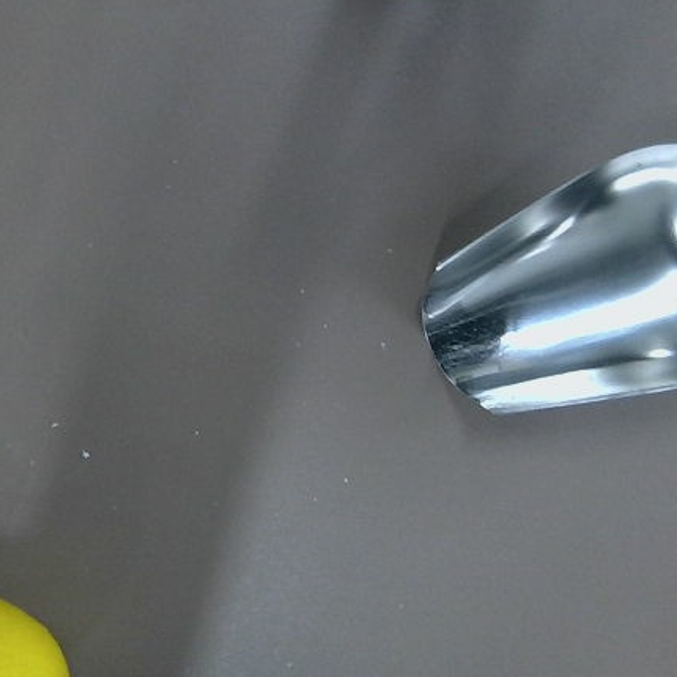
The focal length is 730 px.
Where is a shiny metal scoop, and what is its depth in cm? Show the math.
Location: (649, 276)
Endpoints: (599, 166), (637, 393)
Size in pixels = √((637 - 599)² + (393 - 166)²) = 230 px
Actual size ≈ 9.7 cm
Depth = focal length × actual size / size in pixels = 730 × 9.7 / 230 = 30.8 cm
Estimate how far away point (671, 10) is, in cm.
32.4
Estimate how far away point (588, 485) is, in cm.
32.3
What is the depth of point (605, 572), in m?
0.322
